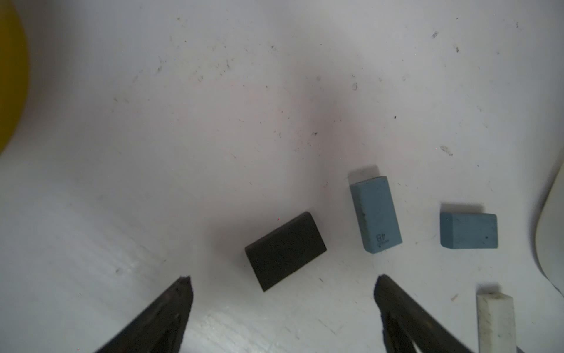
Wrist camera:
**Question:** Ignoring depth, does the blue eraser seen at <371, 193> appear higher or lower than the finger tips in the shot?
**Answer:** higher

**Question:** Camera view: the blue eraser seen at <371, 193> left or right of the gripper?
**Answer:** right

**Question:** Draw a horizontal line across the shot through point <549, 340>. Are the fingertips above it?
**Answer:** yes

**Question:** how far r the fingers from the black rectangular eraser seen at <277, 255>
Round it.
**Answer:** 2 centimetres

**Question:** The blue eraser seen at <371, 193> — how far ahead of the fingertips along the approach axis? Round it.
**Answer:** 5 centimetres

